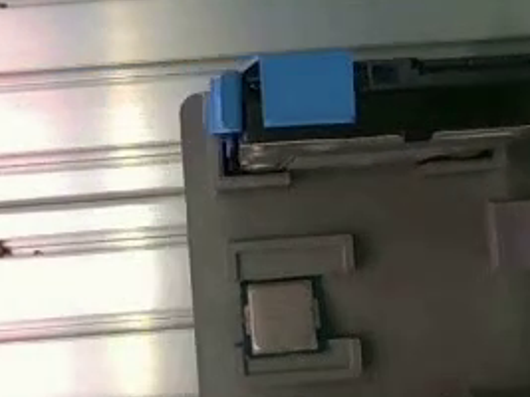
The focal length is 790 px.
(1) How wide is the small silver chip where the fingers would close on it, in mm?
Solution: 32 millimetres
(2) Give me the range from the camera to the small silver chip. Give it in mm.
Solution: 359 millimetres
